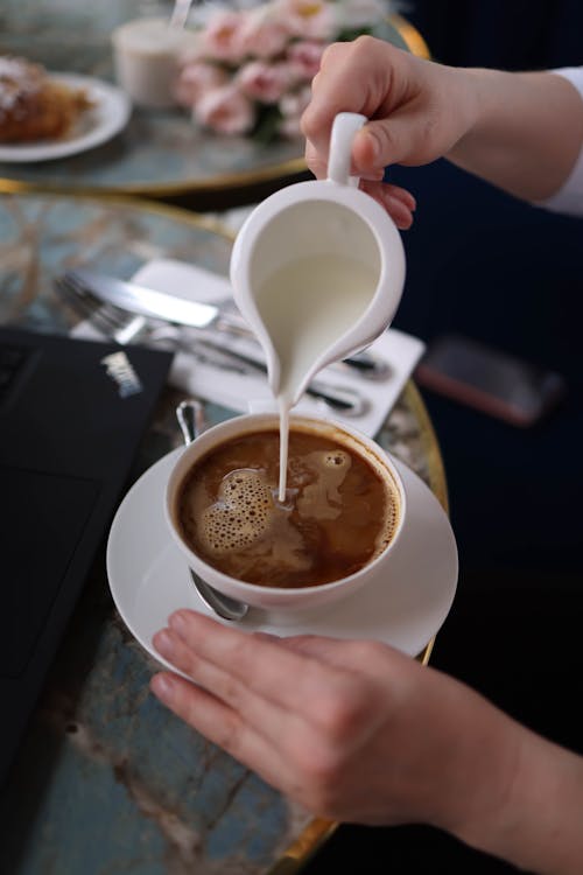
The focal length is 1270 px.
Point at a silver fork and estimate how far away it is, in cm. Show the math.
Pixel: (195, 348)
Endpoints: (55, 287), (367, 408)
Size in pixels = sqrt((367 - 55)^2 + (408 - 287)^2) = 335 px
Actual size: about 19.3 cm
Distance from the camera = focal length * actual size / size in pixels = 1270 * 19.3 / 335 = 73.2 cm
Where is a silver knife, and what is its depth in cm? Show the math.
Pixel: (188, 313)
Endpoints: (64, 275), (388, 371)
Size in pixels = sqrt((388 - 64)^2 + (371 - 275)^2) = 338 px
Actual size: about 19.5 cm
Distance from the camera = focal length * actual size / size in pixels = 1270 * 19.5 / 338 = 73.3 cm
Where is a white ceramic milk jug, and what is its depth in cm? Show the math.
Pixel: (318, 270)
Endpoints: (288, 407), (353, 113)
Size in pixels = sqrt((353 - 288)^2 + (407 - 113)^2) = 301 px
Actual size: about 13.4 cm
Distance from the camera = focal length * actual size / size in pixels = 1270 * 13.4 / 301 = 56.5 cm
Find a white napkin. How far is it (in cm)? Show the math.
Pixel: (255, 382)
Endpoints: (77, 326), (395, 399)
Size in pixels = sqrt((395 - 77)^2 + (399 - 326)^2) = 326 px
Actual size: about 18.1 cm
Distance from the camera = focal length * actual size / size in pixels = 1270 * 18.1 / 326 = 70.5 cm
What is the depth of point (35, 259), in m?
0.791
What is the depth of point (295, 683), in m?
0.490
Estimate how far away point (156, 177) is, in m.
0.955
